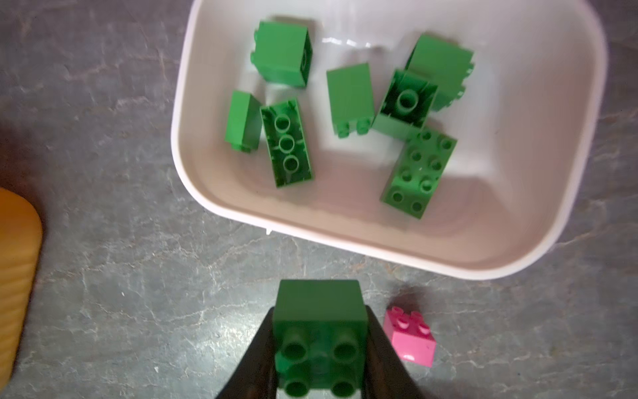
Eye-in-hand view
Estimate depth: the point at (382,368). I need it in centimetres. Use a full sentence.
From where the picture was taken, the point at (382,368) is about 5.7 centimetres away.
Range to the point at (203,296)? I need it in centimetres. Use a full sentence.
Measured from the camera, the point at (203,296) is 22.2 centimetres away.
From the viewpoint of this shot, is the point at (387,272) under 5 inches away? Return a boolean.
False
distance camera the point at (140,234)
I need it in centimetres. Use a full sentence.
The point at (140,234) sits 23.0 centimetres from the camera.
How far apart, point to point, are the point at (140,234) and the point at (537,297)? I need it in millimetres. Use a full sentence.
In the real scene, the point at (140,234) and the point at (537,297) are separated by 369 millimetres, point to point.
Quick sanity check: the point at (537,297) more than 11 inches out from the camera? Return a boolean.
False
